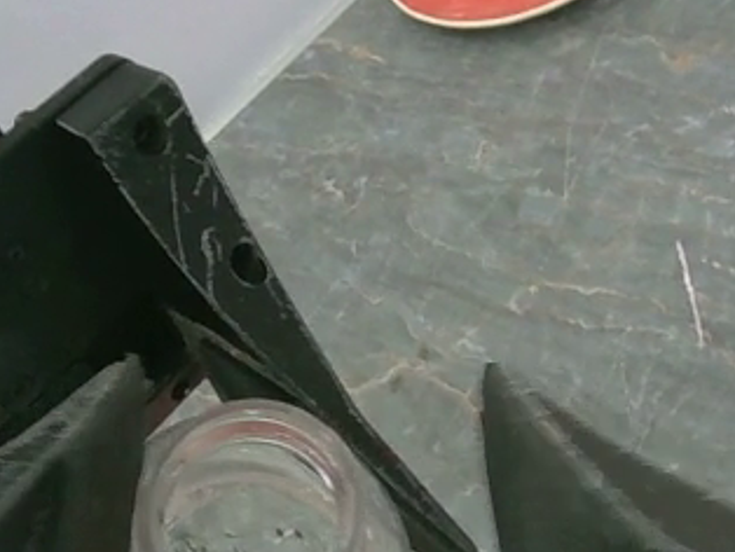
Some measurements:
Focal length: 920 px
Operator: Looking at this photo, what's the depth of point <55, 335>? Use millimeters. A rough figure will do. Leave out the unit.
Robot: 184
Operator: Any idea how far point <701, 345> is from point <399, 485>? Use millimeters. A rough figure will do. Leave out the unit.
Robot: 359
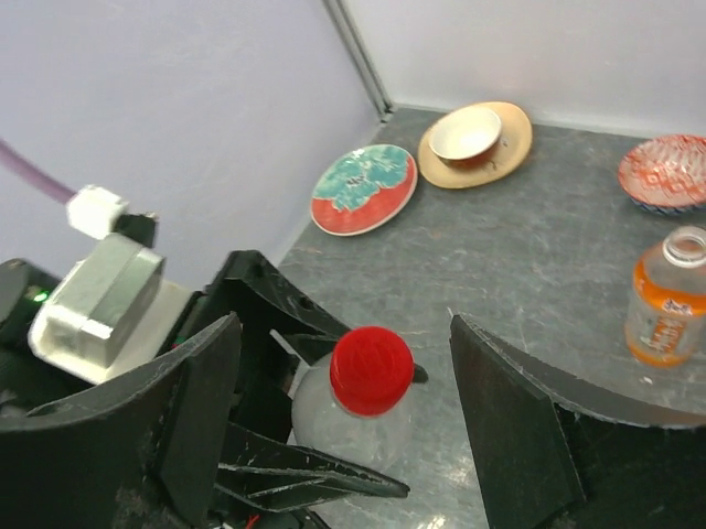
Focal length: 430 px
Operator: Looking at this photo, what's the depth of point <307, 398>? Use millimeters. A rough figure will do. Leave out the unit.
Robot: 210
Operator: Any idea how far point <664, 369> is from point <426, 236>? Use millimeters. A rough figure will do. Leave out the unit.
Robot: 369
